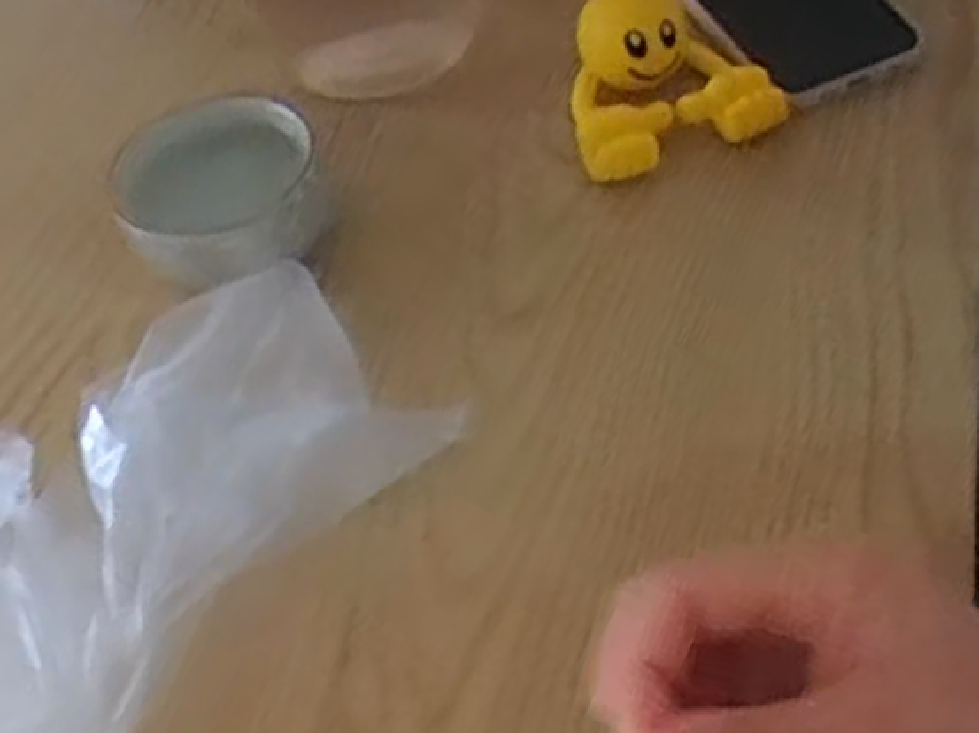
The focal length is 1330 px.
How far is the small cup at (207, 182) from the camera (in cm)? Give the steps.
Opposite edges: (117, 224), (317, 158)
Physical size ≈ 8.5 cm
Size in the image = √((317 − 117)² + (224 − 158)²) = 211 px
Distance from the camera = focal length × physical size / size in the image = 1330 × 8.5 / 211 = 53.6 cm
